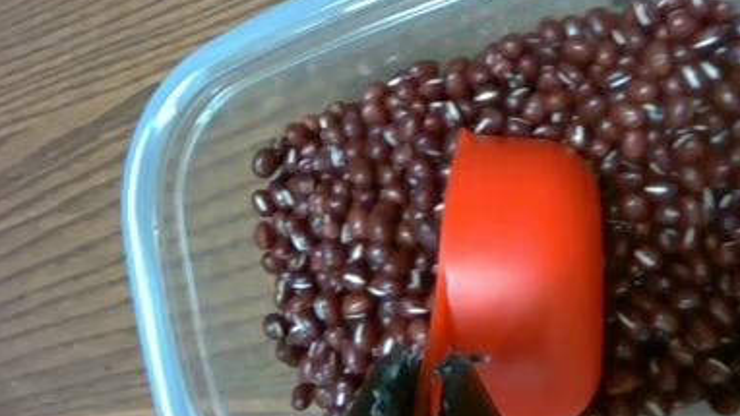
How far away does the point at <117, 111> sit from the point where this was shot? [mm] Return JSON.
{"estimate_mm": 253}
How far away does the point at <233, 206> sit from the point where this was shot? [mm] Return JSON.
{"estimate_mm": 229}
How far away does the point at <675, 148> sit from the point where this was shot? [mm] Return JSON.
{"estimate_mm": 126}
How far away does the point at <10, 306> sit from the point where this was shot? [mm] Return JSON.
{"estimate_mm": 283}
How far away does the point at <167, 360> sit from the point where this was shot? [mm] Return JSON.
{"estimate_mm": 149}
